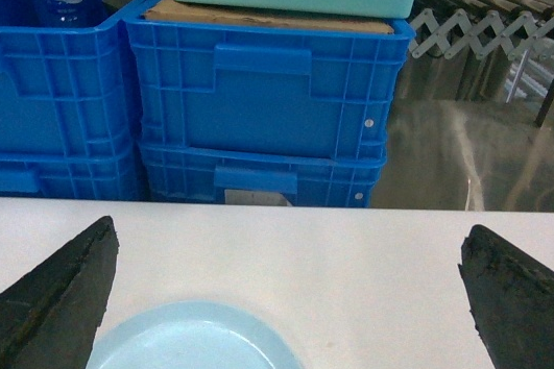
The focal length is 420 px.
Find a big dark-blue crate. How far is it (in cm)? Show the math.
Pixel: (277, 91)
Endpoints: (141, 85), (392, 90)
Apparent span = √((392 − 141)² + (90 − 85)²) = 251 px
Real span ≈ 28.6 cm
Depth = focal length × real span ÷ apparent span = 420 × 28.6 ÷ 251 = 47.9 cm
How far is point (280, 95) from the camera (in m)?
0.478
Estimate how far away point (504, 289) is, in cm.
8.4
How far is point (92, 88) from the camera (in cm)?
44.8
